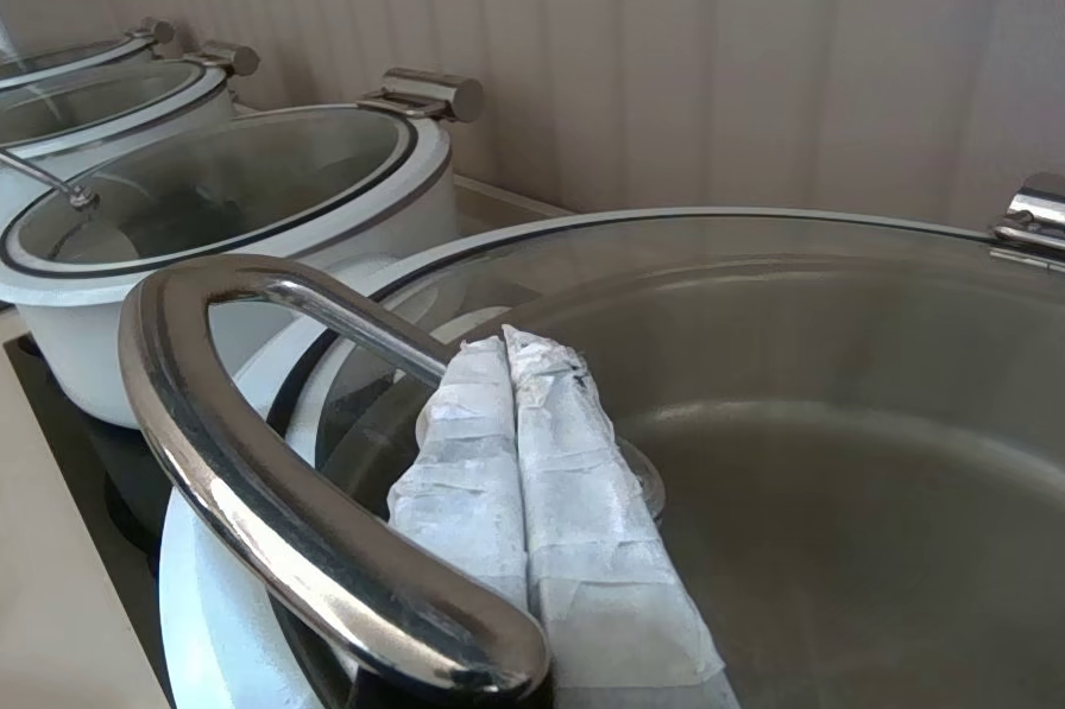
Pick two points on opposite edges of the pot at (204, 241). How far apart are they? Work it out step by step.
Real span ~ 36.3 cm
Opposite edges: (37, 341), (474, 82)
Span in the image = sqrt((474 - 37)**2 + (341 - 82)**2) = 508 px
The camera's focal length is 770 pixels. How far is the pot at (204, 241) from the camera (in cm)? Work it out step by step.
Distance = focal length * real span / span in the image = 770 * 36.3 / 508 = 55.0 cm
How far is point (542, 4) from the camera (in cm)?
55.8
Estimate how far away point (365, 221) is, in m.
0.437
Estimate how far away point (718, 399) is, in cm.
32.5
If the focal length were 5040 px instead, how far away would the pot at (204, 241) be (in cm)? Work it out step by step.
Distance = focal length * real span / span in the image = 5040 * 36.3 / 508 = 360.1 cm
